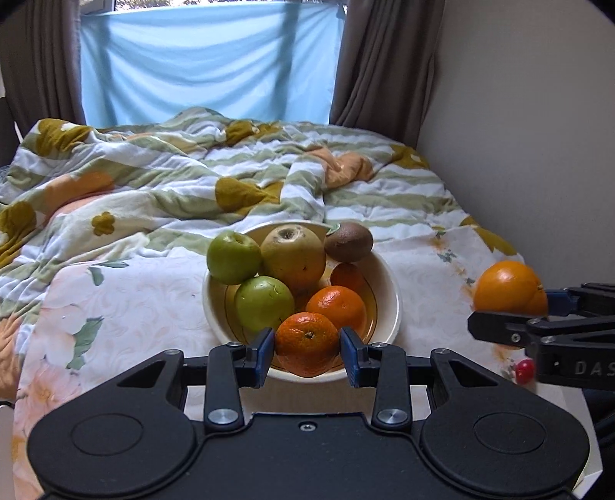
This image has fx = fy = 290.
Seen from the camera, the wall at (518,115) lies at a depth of 625mm.
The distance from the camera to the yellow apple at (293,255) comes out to 258mm.
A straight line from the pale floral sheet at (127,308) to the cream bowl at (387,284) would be 275mm long.
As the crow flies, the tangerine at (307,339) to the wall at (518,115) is 977mm.
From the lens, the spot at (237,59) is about 1018mm away.
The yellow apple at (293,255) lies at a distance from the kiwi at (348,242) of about 56mm.
